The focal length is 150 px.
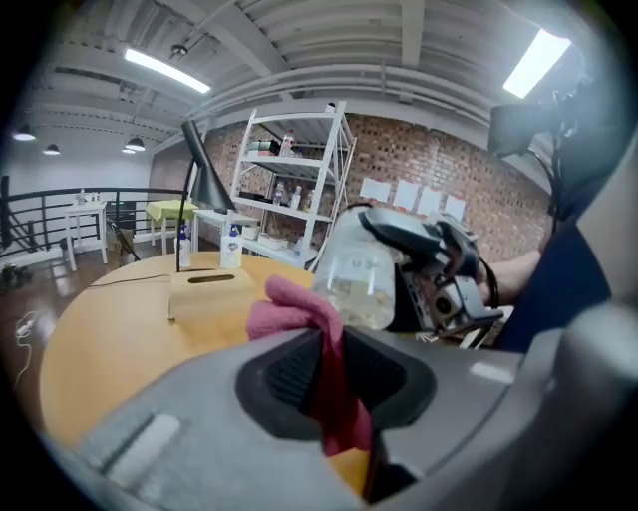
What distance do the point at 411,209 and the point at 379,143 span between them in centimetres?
74.2

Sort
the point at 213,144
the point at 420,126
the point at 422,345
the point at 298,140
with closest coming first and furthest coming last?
1. the point at 422,345
2. the point at 420,126
3. the point at 298,140
4. the point at 213,144

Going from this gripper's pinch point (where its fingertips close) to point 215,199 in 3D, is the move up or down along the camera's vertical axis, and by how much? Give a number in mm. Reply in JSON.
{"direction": "up", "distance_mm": 207}

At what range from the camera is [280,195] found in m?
1.211

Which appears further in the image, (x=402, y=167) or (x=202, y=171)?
(x=402, y=167)

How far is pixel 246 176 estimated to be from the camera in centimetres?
185.8

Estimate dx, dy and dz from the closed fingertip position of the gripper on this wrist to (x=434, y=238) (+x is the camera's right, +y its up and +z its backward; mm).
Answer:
(88, 67, -6)

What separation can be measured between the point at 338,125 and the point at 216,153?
2.375 metres

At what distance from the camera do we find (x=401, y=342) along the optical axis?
0.072m

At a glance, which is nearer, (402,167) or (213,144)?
(402,167)

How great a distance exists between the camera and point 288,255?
1.272 meters

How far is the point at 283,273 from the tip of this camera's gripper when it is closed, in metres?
0.606

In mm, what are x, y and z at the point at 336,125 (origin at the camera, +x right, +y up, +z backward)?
(79, 908, -878)

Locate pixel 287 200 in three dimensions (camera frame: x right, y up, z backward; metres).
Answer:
(-0.442, 0.620, -1.680)

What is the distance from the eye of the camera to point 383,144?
49.52 inches

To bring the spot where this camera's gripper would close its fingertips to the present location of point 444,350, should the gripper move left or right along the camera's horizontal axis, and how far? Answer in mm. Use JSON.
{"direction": "right", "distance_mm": 48}

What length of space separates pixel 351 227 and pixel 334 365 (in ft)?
0.359

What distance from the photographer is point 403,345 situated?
67 millimetres

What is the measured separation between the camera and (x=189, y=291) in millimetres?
283

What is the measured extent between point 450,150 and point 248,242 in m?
2.168

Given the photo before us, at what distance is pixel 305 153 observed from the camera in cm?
153.0

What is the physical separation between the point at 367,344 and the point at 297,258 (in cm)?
117.4

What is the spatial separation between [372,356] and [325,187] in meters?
1.655

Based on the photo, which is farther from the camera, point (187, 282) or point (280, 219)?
point (280, 219)

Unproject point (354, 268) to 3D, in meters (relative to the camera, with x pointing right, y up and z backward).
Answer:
(0.020, -0.011, -0.104)

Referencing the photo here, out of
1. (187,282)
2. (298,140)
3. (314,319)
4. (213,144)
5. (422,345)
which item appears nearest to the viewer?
(422,345)

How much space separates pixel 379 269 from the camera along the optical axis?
0.338 ft
